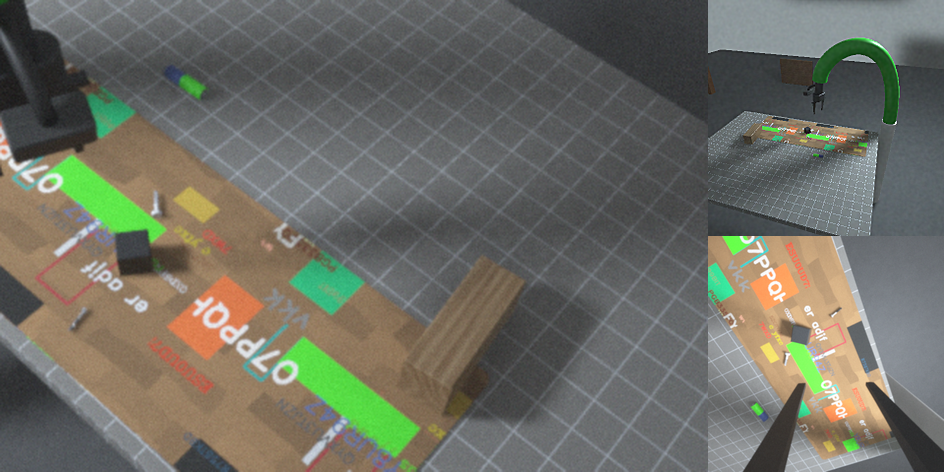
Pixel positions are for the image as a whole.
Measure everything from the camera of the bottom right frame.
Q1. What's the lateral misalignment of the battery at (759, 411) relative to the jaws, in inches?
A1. 6.5 in to the left

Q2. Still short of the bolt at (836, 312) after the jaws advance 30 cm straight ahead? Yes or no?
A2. no

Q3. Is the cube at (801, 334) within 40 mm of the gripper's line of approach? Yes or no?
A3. no

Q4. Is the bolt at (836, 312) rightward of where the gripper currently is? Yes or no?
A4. yes

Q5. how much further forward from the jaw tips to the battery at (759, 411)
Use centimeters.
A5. 11.1 cm

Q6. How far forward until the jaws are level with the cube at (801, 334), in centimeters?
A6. 9.9 cm

